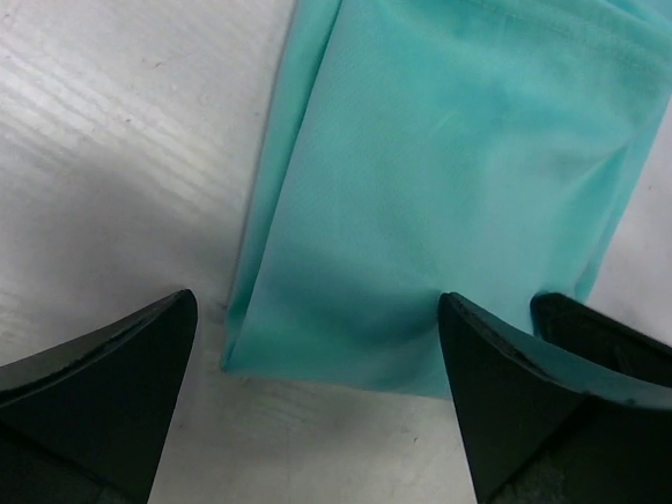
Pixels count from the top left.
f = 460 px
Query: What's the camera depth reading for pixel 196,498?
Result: 16.4 centimetres
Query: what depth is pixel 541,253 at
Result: 20.8 centimetres
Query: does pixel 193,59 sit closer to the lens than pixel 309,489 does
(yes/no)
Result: yes
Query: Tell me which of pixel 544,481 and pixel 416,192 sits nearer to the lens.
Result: pixel 544,481
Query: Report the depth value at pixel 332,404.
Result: 18.4 centimetres
